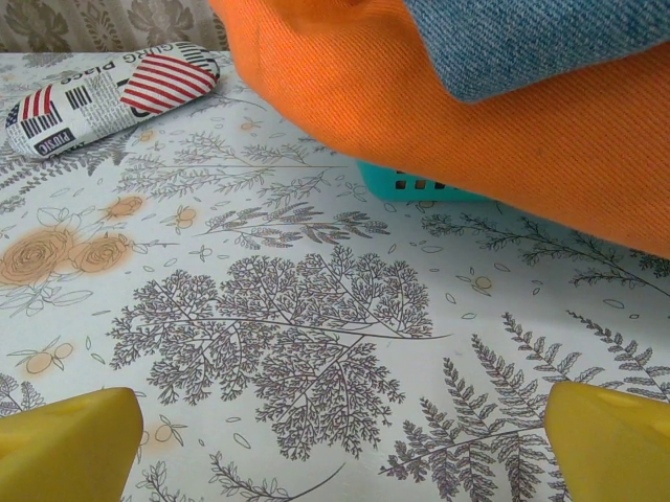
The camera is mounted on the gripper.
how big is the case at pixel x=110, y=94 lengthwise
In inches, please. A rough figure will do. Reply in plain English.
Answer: The real-world length of the case at pixel x=110, y=94 comes to approximately 6 inches.
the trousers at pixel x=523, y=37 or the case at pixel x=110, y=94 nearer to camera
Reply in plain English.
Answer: Weighing the trousers at pixel x=523, y=37 against the case at pixel x=110, y=94 for camera distance, the nearer is the trousers.
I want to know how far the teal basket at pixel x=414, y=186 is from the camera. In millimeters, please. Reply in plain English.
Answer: Relative to the camera, the teal basket at pixel x=414, y=186 sits at a depth of 226 millimeters.
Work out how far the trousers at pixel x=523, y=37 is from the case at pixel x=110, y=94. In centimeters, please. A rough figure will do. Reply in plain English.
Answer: The vector from the trousers at pixel x=523, y=37 to the case at pixel x=110, y=94 has a length of 31 centimeters.
